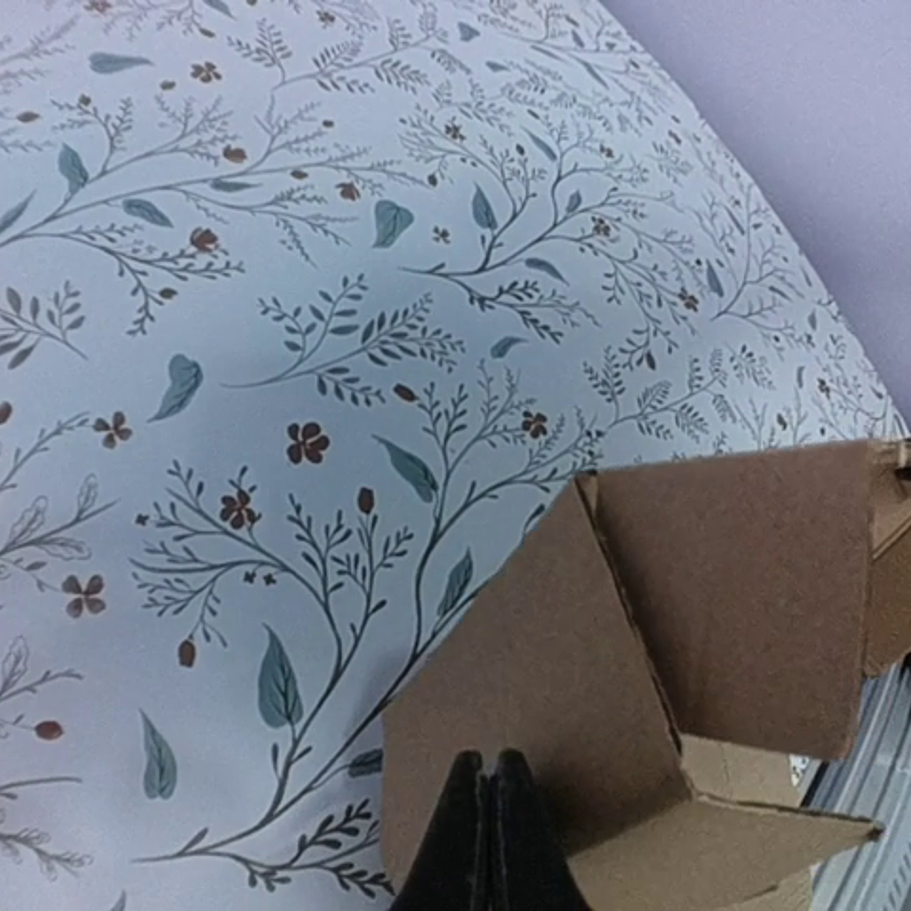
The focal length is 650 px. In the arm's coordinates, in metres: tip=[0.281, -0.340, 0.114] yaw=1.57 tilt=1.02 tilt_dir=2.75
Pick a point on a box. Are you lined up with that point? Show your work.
Box: pixel (693, 608)
Going straight down, the gripper lands at: (294, 756)
Offset right in the picture ≈ 0.010 m
Offset up in the picture ≈ 0.023 m
Picture right, in the arm's axes = (cos(yaw), sin(yaw)) = (cos(1.57), sin(1.57)) = (0.001, 1.000)
Picture up, in the arm's axes = (-sin(yaw), cos(yaw)) = (-1.000, 0.001)
Move = offset right × picture right + offset up × picture up = 0.010 × (0.001, 1.000) + 0.023 × (-1.000, 0.001) = (-0.023, 0.010) m
Target = tip + move = (0.281, -0.340) + (-0.023, 0.010) = (0.258, -0.330) m
Distance to move = √((-0.023)² + 0.010²) = 0.025 m
Lined up (within 0.02 m)? 0.025 ≥ 0.02, so no
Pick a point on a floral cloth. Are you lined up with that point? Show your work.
Floral cloth: pixel (279, 293)
Going straight down, the gripper lands at: (294, 756)
Offset right in the picture ≈ -0.028 m
Offset up in the picture ≈ 0.167 m
Picture right, in the arm's axes = (cos(yaw), sin(yaw)) = (cos(1.57), sin(1.57)) = (0.001, 1.000)
Picture up, in the arm's axes = (-sin(yaw), cos(yaw)) = (-1.000, 0.001)
Move = offset right × picture right + offset up × picture up = -0.028 × (0.001, 1.000) + 0.167 × (-1.000, 0.001) = (-0.167, -0.028) m
Target = tip + move = (0.281, -0.340) + (-0.167, -0.028) = (0.114, -0.368) m
Distance to move = √((-0.167)² + (-0.028)²) = 0.169 m
Lined up (within 0.02 m)? 0.169 ≥ 0.02, so no
